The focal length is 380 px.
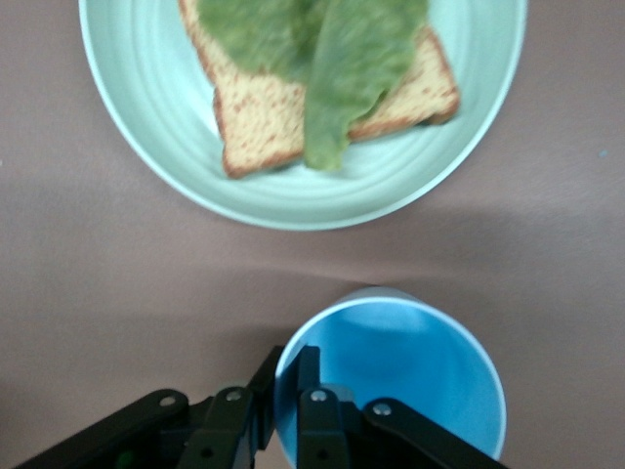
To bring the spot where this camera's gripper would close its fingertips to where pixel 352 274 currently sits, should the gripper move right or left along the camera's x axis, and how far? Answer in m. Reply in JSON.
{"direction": "right", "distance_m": 0.030}

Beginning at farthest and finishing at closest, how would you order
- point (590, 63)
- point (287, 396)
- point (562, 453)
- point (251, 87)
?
point (562, 453)
point (590, 63)
point (251, 87)
point (287, 396)

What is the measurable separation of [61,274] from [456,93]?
224mm

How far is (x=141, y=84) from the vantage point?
0.596 ft

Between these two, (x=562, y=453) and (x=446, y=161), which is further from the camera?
(x=562, y=453)

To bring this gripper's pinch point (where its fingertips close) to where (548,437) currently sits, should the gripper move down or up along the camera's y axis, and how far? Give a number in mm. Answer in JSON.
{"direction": "down", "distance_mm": 53}

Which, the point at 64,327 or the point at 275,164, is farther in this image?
the point at 64,327

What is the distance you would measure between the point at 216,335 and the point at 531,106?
21.1 centimetres

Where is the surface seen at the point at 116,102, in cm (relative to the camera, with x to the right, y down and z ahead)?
(-9.1, -6.3, 17.2)

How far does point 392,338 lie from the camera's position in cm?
20.3

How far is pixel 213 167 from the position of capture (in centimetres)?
19.0

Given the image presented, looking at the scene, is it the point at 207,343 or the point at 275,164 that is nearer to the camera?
the point at 275,164

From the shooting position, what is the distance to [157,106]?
0.184 meters

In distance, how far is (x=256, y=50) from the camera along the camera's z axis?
16.5 centimetres

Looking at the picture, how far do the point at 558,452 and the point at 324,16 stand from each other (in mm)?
264

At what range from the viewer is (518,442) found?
21.7cm

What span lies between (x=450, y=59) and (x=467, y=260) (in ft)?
0.346

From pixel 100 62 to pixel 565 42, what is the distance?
231 mm

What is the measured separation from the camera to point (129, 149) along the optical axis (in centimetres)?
19.9

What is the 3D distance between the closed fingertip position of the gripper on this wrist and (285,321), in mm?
48

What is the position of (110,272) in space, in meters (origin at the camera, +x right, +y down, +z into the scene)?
(-0.112, 0.018, 0.205)

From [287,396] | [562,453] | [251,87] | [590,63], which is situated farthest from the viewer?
[562,453]

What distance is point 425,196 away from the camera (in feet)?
0.668

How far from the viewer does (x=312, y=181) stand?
0.644 ft

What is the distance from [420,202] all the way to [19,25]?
0.226m

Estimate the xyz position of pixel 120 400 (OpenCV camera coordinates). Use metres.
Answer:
(-0.110, 0.091, 0.212)

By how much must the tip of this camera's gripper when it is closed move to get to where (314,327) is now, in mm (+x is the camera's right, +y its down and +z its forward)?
(10, -15, 35)
